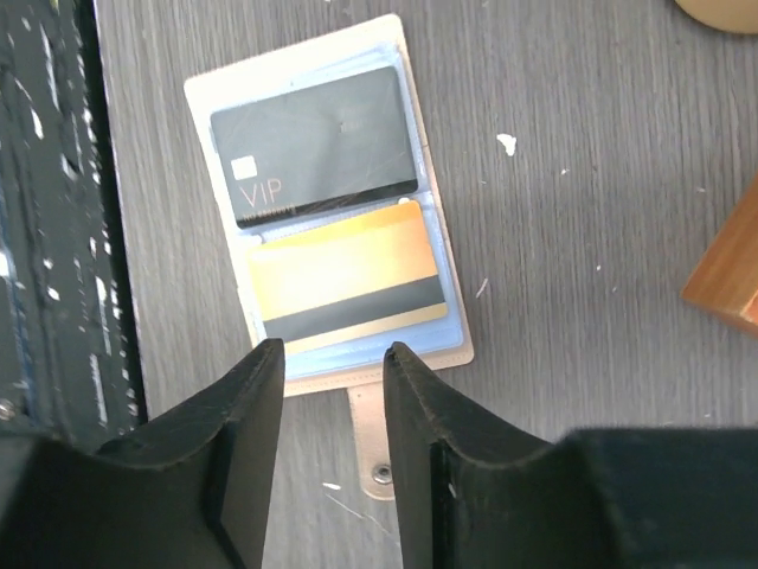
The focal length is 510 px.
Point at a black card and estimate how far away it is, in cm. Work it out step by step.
Position in the image: (314, 147)
Opposite edges: (226, 172), (406, 127)
Span in the image = √((406 - 226)² + (172 - 127)²) = 186 px
Physical span ≈ 8.3 cm
Depth = focal length × physical span / span in the image = 510 × 8.3 / 186 = 22.8 cm
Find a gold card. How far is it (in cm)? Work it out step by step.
Position in the image: (345, 277)
Opposite edges: (258, 304), (432, 257)
Span in the image = √((432 - 258)² + (304 - 257)²) = 180 px
Physical span ≈ 8.4 cm
Depth = focal length × physical span / span in the image = 510 × 8.4 / 180 = 23.8 cm
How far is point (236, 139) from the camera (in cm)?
23.0
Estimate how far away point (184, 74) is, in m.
0.247
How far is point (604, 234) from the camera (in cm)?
22.3
